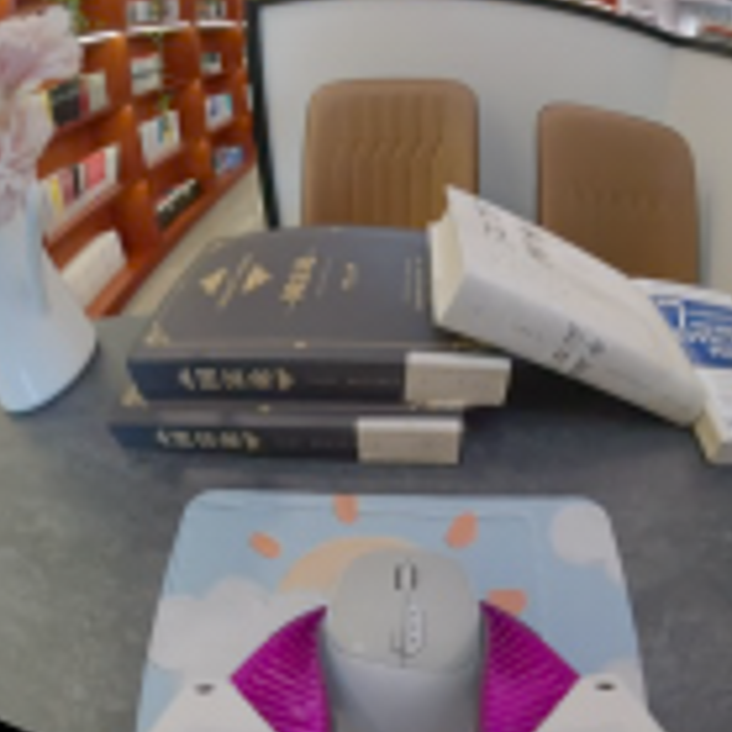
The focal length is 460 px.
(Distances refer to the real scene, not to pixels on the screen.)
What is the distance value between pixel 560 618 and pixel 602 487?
0.095 meters

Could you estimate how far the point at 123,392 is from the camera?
0.971 feet

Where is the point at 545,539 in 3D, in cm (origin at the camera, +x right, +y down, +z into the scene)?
(9.9, 9.4, 22.9)

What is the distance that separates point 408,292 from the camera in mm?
306

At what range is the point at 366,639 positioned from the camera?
0.355ft

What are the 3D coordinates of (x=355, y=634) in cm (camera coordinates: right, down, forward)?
(-0.4, 7.2, 11.0)

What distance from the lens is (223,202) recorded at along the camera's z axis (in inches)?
118.90

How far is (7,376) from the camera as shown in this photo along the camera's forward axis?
318 millimetres

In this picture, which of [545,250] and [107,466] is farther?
[545,250]

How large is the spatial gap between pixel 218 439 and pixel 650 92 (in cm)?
134.2

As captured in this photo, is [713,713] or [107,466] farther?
[107,466]

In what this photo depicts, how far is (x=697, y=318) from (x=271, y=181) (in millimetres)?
1161

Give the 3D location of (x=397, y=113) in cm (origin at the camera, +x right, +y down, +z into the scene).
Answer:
(6.4, -61.0, 98.0)

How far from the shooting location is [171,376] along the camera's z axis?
27.5cm

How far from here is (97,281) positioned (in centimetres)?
192.7

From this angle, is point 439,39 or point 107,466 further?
point 439,39

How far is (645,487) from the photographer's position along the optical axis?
0.249 m

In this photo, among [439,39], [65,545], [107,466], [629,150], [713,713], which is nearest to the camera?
[713,713]

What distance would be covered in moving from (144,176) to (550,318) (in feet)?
7.778

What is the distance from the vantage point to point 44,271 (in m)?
0.313

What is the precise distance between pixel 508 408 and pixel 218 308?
21.1cm

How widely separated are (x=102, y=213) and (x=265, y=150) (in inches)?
55.88

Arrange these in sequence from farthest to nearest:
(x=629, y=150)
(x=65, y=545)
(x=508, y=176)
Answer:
1. (x=508, y=176)
2. (x=629, y=150)
3. (x=65, y=545)
